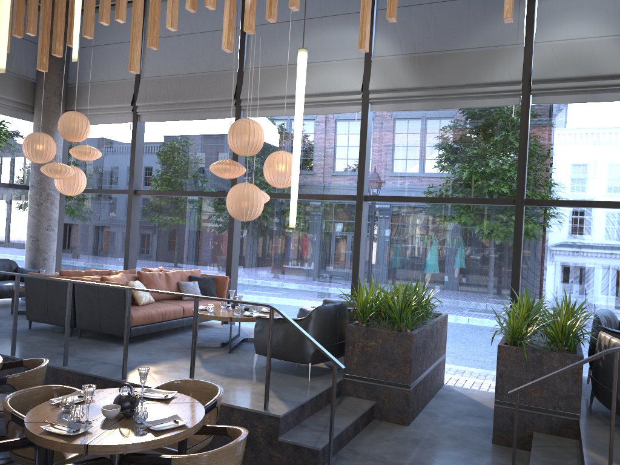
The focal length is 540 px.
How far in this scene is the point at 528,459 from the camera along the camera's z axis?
15.0 ft

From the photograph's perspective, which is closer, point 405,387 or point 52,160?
point 405,387

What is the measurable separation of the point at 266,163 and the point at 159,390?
11.6ft

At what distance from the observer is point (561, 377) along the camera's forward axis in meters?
4.66

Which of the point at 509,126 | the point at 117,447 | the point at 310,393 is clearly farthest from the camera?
the point at 509,126

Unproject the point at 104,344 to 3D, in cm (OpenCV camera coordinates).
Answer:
(-243, 133, 635)

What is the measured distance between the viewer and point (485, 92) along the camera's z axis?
677 centimetres

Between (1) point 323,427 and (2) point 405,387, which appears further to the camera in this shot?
(2) point 405,387

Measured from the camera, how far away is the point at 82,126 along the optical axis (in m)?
8.25

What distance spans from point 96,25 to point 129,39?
853 mm

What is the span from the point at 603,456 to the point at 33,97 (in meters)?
10.00

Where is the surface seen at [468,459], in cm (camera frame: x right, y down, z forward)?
(132, 190, 449)

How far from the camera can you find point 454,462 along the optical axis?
4.42m

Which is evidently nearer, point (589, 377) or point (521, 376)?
point (521, 376)

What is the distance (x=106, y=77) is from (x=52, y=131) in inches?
52.9

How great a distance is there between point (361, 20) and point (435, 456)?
372cm

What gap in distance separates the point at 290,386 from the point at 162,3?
6.99m

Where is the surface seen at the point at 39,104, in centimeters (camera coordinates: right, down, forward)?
(-475, -225, 943)

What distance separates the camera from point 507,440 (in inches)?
190

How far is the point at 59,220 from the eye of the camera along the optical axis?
996cm

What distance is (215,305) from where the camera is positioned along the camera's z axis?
7.18 meters

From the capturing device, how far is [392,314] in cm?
536

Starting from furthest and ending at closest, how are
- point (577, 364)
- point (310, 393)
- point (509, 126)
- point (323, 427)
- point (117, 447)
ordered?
point (509, 126)
point (310, 393)
point (323, 427)
point (577, 364)
point (117, 447)
